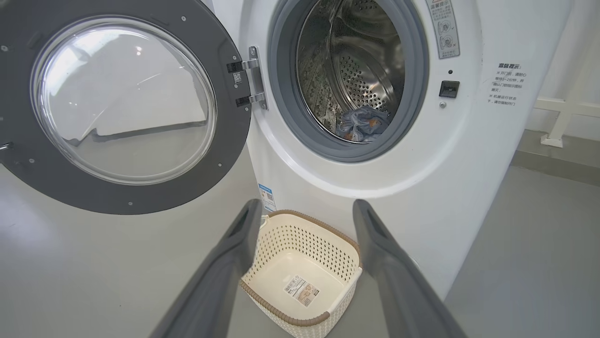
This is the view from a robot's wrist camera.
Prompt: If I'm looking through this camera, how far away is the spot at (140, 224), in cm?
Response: 84.7

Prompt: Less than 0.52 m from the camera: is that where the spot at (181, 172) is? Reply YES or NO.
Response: YES

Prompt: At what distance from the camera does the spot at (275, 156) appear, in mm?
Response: 595

